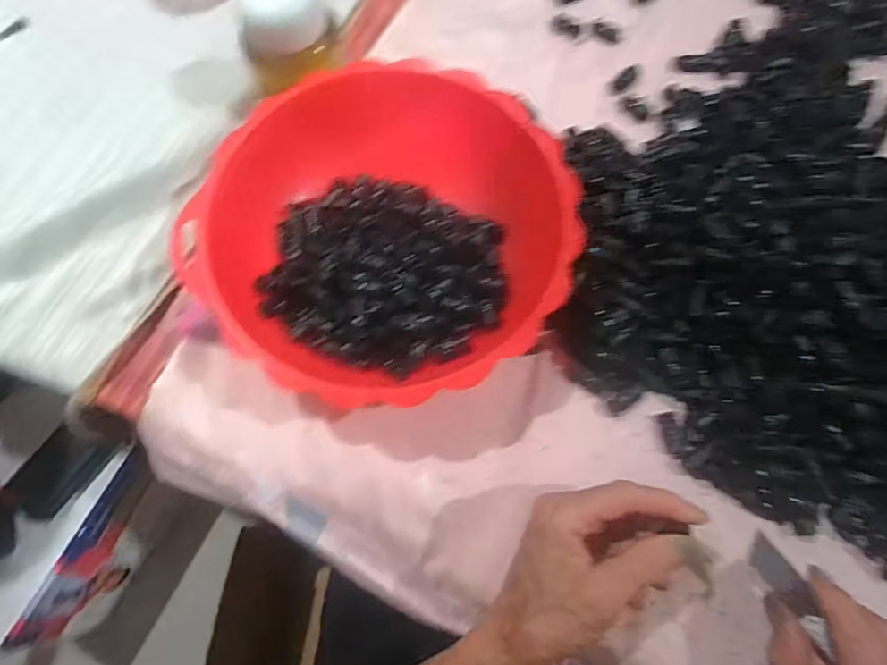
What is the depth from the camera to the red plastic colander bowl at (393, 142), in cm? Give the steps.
Edges: (170, 234), (584, 234)
Actual size across the view ≈ 29.6 cm
Size in pixels = 584 - 170 = 414 px
Focal length ≈ 530 px
Depth = focal length · actual size / size in pixels = 530 · 29.6 / 414 = 37.9 cm
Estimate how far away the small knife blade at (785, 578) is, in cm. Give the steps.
Edges: (753, 541), (821, 615)
Actual size across the view ≈ 5.8 cm
Size in pixels = √((821 - 753)² + (615 - 541)²) = 100 px
Depth = focal length · actual size / size in pixels = 530 · 5.8 / 100 = 30.7 cm
